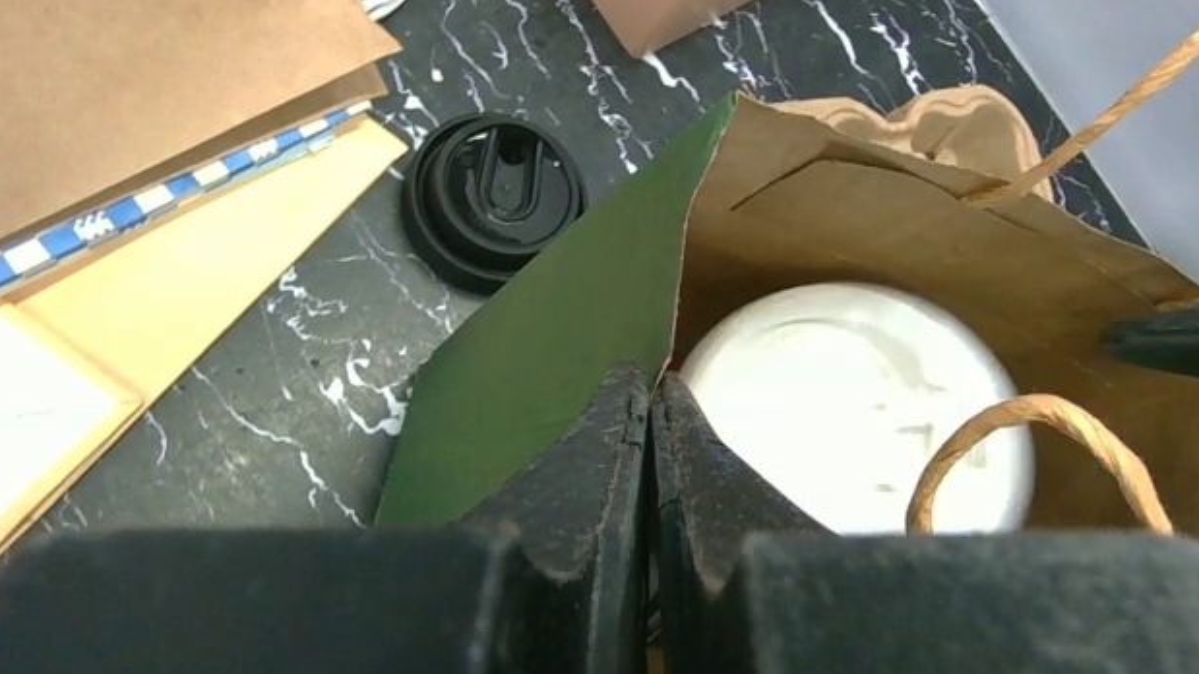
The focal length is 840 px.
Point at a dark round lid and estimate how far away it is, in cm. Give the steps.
Position in the image: (491, 183)
Edge pixels: (417, 253), (548, 135)
Size in pixels = sqrt((548 - 417)^2 + (253 - 135)^2) = 176 px
True size ≈ 8.5 cm
Depth = focal length * true size / size in pixels = 840 * 8.5 / 176 = 40.6 cm
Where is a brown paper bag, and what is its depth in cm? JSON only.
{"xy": [109, 4], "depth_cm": 32.5}
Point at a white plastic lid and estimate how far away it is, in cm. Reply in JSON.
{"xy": [837, 376], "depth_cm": 21.5}
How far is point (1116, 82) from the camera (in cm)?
64.0
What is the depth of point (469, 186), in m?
0.393
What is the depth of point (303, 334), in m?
0.368
